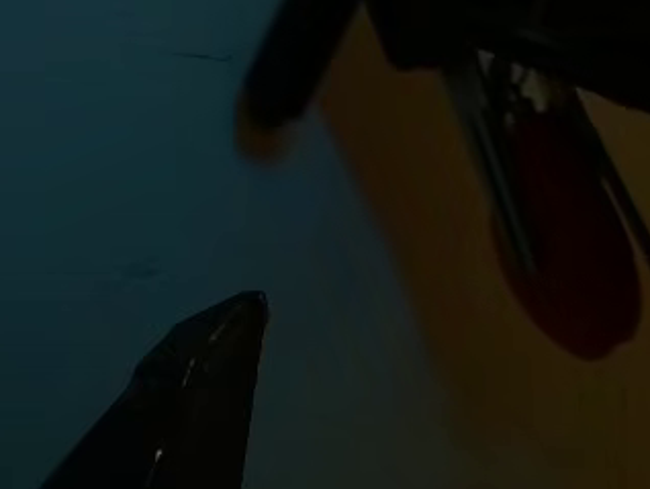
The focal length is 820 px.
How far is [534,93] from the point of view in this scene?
0.456 feet

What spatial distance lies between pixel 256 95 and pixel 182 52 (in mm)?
15

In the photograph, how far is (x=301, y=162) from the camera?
157 millimetres

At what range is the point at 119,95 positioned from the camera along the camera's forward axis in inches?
5.56

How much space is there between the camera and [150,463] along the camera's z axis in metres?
0.08

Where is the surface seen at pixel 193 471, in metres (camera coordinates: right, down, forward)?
(-0.013, 0.022, 0.083)

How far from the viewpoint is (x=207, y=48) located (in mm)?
148

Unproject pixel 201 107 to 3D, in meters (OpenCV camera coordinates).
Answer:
(-0.021, -0.024, 0.148)

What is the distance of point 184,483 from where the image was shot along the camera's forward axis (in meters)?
0.08

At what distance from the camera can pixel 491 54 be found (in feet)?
0.41

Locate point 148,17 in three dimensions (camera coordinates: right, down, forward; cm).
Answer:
(-3.0, -3.9, 14.3)

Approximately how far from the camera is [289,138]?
156 millimetres

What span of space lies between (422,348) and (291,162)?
5.2 cm

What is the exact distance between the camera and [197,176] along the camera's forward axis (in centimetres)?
14.9

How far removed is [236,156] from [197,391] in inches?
2.87
